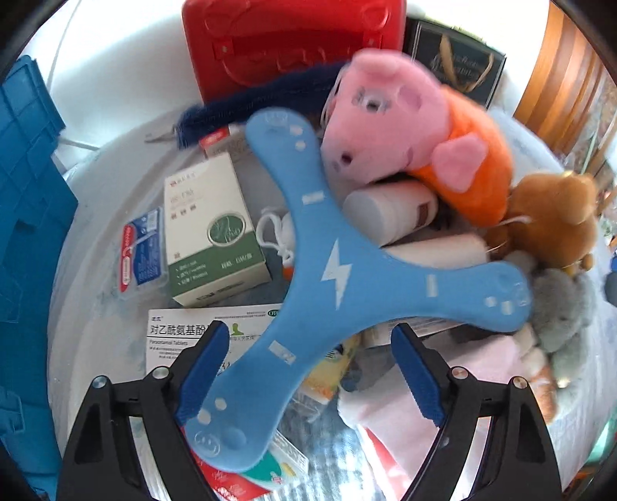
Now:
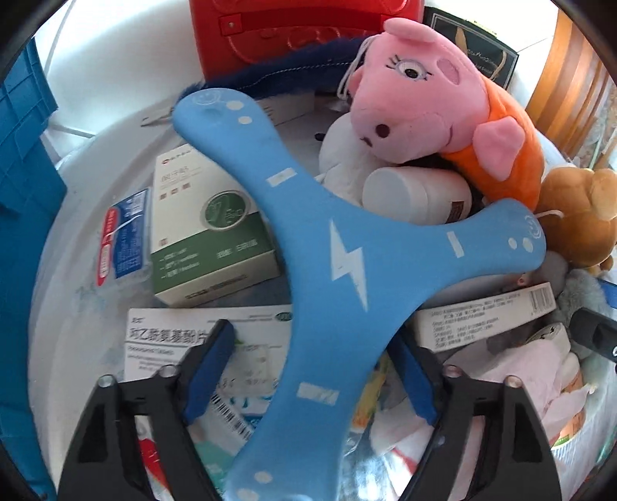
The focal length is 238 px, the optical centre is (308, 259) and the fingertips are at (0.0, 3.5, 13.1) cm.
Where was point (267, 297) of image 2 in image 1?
[260, 298]
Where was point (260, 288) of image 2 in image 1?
[255, 291]
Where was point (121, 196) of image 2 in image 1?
[133, 212]
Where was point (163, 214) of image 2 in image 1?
[175, 231]
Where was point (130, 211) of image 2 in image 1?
[145, 228]
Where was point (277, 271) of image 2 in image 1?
[269, 278]
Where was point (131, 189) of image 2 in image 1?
[142, 206]
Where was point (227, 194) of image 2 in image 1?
[227, 216]
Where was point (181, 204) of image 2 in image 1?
[189, 223]
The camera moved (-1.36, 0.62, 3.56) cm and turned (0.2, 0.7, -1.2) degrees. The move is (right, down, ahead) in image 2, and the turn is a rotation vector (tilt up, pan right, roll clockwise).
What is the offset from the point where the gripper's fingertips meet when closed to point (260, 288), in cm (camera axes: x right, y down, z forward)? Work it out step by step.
Match in image 1: (255, 291)
Lens distortion: small
Without the rotation = (255, 291) rotated by (-0.2, -0.7, 1.2) degrees = (251, 291)
Shift in x = 251 − 260 = -9 px, too small to triangulate
Estimated depth ≈ 14.5 cm
Right of the camera = (x − centre x) × depth ÷ focal length = (260 − 308) × 14.5 ÷ 238 = -2.9 cm
Down from the camera = (y − centre y) × depth ÷ focal length = (288 − 259) × 14.5 ÷ 238 = 1.8 cm
Offset = (right, down, depth) − fingertips = (-2.9, 1.8, 14.5) − (0.0, 3.5, 13.1) = (-2.9, -1.7, 1.4) cm
Is that point where the fingertips would close? no
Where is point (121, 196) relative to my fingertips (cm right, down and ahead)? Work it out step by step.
Match in image 1: (133, 212)
Lens distortion: too large to triangulate
Estimated depth ≈ 19.3 cm
Right of the camera ≈ -20.5 cm
Down from the camera ≈ -6.9 cm
Offset = (right, down, depth) − fingertips = (-20.5, -6.9, 19.3) − (0.0, 3.5, 13.1) = (-20.5, -10.4, 6.2) cm
Is that point where the fingertips would close? no
